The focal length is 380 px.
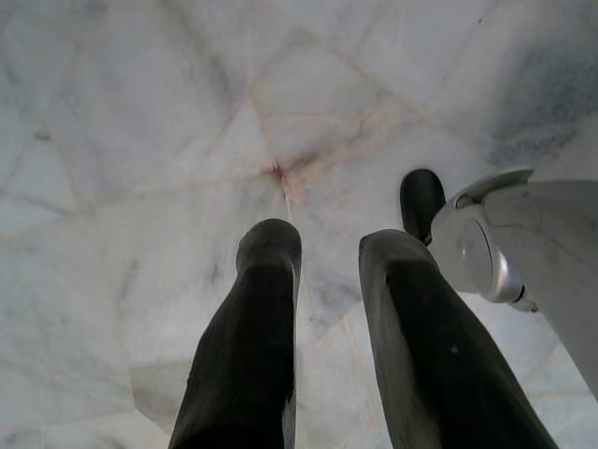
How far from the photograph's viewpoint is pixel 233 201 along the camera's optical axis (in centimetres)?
66.7

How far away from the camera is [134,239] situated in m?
0.705

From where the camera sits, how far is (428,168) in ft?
2.007

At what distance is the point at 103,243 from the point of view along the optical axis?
0.715 metres

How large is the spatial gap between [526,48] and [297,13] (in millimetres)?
363

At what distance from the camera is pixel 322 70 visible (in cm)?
62.2

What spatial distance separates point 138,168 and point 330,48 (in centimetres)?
39.9

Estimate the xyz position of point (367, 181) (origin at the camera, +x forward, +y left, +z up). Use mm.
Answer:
(628, -107, 72)

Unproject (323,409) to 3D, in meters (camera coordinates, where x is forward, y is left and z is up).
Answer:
(0.674, -0.036, -0.330)

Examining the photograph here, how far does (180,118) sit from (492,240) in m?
0.572

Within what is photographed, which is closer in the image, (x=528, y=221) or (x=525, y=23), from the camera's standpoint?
(x=528, y=221)

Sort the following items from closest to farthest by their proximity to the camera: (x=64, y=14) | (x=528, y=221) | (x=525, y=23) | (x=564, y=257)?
(x=564, y=257) < (x=528, y=221) < (x=525, y=23) < (x=64, y=14)

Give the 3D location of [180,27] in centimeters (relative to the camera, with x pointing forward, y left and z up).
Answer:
(65.0, 21.2, 34.0)

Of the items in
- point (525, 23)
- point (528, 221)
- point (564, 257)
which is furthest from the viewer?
point (525, 23)

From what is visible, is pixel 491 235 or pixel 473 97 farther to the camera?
pixel 473 97

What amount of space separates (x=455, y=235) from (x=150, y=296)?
0.581m

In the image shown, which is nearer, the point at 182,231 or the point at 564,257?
the point at 564,257

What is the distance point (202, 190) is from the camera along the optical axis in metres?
0.674

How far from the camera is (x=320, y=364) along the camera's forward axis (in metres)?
0.668

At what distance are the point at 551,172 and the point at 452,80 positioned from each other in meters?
0.212

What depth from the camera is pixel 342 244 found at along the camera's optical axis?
644 millimetres

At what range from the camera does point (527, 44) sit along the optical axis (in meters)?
0.578

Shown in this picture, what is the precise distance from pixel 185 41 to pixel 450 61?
0.444m
